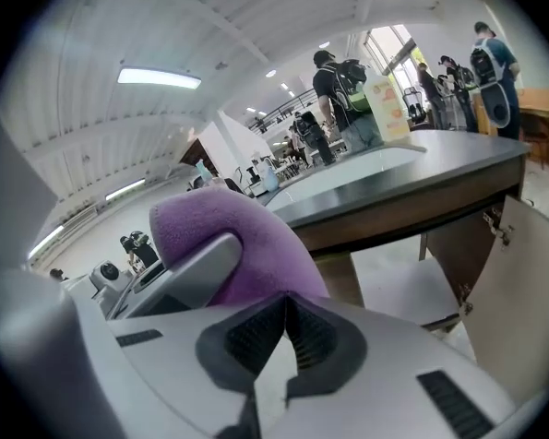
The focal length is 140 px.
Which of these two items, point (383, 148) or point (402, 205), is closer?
point (402, 205)

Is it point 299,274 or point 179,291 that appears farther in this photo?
point 299,274

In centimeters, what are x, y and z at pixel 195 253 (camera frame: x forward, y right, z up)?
(9.0, -5.5, -2.3)

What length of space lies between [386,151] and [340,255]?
13.70 inches

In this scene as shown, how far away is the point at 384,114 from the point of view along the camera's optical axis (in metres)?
0.32

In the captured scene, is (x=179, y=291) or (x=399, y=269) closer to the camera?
(x=179, y=291)

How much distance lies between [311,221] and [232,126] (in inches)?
155.65

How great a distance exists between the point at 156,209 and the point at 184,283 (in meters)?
0.05

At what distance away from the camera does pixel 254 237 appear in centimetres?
10.9

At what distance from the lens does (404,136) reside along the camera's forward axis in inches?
12.63

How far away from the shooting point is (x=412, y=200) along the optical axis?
13.3cm

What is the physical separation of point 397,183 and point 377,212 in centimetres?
4.7

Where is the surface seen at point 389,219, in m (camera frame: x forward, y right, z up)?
(0.158, 0.160, 0.001)

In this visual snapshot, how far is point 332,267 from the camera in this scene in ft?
0.79

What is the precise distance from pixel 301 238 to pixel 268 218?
123mm

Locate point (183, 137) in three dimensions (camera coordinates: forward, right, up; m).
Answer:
(3.179, -2.515, 2.217)

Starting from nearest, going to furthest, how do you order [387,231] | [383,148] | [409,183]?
1. [409,183]
2. [387,231]
3. [383,148]

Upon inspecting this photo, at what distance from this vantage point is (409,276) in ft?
1.41

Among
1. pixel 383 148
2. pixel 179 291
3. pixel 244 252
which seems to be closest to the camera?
pixel 179 291

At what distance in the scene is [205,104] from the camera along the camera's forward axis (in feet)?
8.14

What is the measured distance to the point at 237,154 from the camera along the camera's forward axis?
2986 millimetres

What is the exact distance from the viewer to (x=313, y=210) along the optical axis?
8.10 inches

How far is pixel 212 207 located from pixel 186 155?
5.21 m
